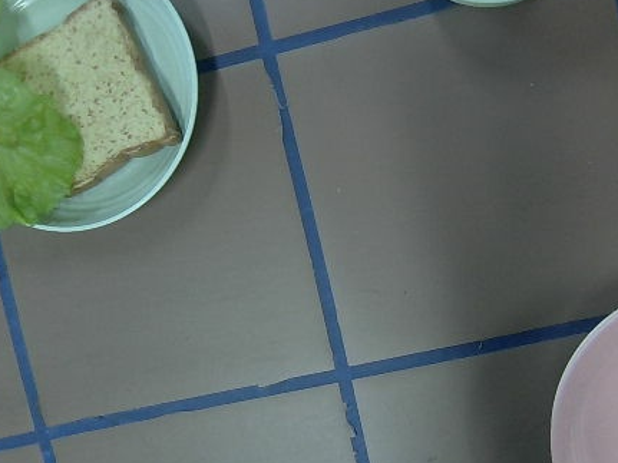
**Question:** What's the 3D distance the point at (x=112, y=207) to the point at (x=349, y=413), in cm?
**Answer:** 23.1 cm.

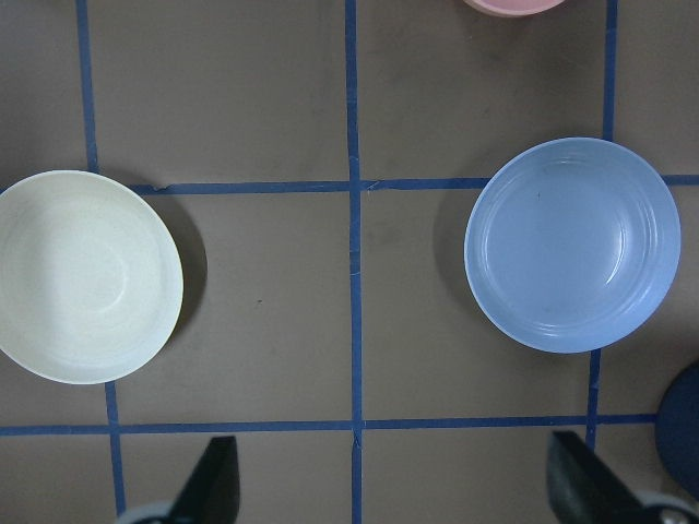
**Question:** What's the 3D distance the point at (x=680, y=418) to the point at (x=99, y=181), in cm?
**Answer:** 60.1 cm.

